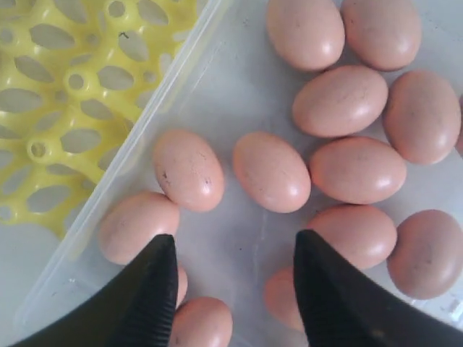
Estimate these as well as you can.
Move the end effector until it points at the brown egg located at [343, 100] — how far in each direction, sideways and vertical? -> 6.8 cm to the right, 3.1 cm up.
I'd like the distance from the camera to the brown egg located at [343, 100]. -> 21.5 cm.
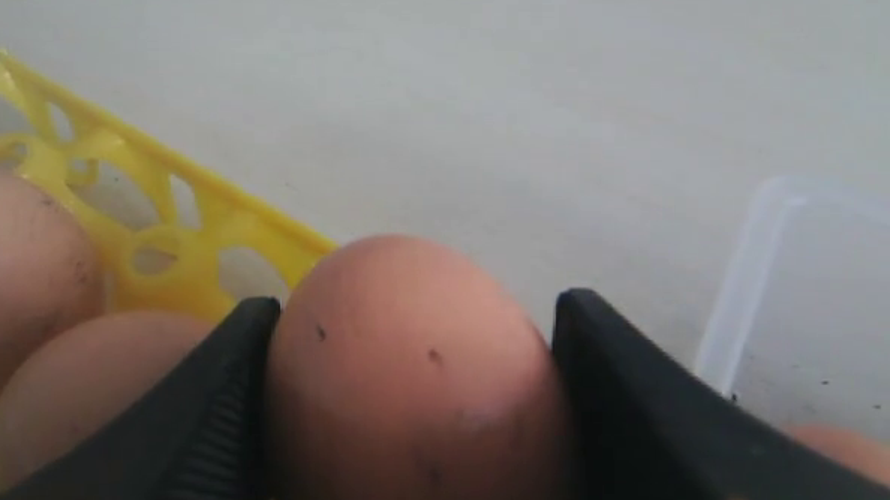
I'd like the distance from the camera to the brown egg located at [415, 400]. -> 8.8 cm.
